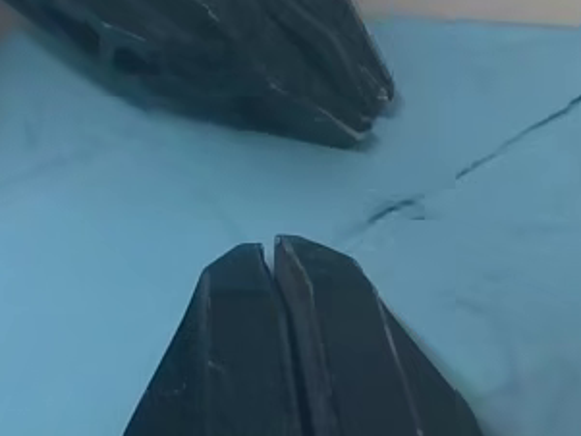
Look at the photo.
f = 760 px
What depth would a depth sensor at the camera report for the point at column 431, row 74? Roughly is fine. Tell me briefly.
Answer: 12 cm or so.
I need to know which of the point at column 508, row 234 and the point at column 276, row 396 is farther from the camera. Answer in a sentence.
Answer: It's the point at column 508, row 234.
Depth to the point at column 334, row 278, please. Roughly is fine. Answer in a sentence.
Answer: It's about 8 cm away.
Depth reading at the point at column 371, row 118? Roughly is fine. Tell me briefly.
Answer: Approximately 11 cm.
